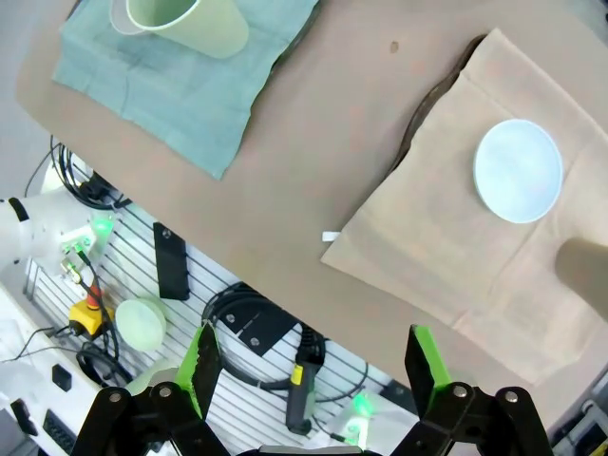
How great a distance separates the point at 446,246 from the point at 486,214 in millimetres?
64

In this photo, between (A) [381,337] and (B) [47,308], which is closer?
(A) [381,337]

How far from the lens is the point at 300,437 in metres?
0.66

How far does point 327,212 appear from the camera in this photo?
415mm

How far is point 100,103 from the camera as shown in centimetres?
42.5

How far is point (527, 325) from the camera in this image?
39.7cm

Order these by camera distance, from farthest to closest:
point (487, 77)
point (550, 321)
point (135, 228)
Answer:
point (135, 228)
point (550, 321)
point (487, 77)

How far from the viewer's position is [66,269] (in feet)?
1.90

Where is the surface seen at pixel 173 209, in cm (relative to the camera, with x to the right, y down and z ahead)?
(-18.4, -3.6, 44.3)

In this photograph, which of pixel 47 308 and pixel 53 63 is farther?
pixel 47 308

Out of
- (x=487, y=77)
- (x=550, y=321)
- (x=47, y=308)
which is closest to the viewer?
(x=487, y=77)

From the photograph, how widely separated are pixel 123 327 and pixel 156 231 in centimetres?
21.2

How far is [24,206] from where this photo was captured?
0.46 m

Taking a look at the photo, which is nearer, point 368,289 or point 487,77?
point 487,77

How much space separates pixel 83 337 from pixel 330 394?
1.912 feet

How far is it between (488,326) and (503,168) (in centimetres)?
21.9

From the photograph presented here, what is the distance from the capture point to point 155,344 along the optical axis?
60.9 centimetres

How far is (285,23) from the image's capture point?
1.180 ft

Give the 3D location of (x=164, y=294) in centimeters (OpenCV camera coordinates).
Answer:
(-27.7, 11.3, 61.8)

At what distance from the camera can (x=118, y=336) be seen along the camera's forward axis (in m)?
0.66

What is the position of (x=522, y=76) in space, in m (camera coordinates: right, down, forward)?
(0.259, -0.193, 0.329)

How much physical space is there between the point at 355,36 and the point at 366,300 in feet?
1.08

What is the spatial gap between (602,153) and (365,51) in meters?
0.34
